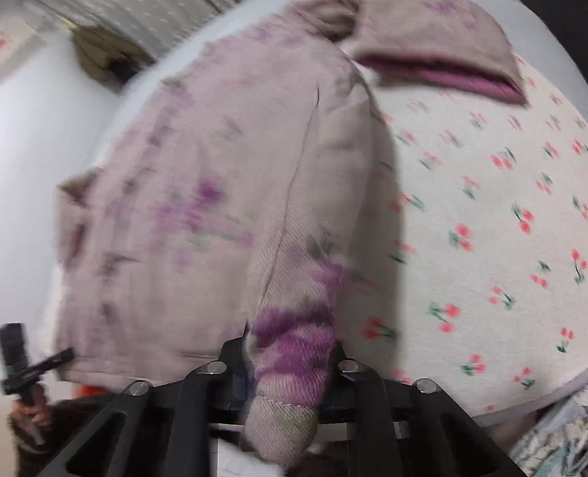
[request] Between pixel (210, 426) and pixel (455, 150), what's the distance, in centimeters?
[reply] Roughly 18.4 centimeters.
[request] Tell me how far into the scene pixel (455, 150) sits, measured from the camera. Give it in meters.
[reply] It's 0.134 meters away.
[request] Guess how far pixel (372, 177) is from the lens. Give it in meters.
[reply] About 0.153 meters from the camera.
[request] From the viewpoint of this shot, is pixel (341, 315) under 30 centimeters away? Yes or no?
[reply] Yes
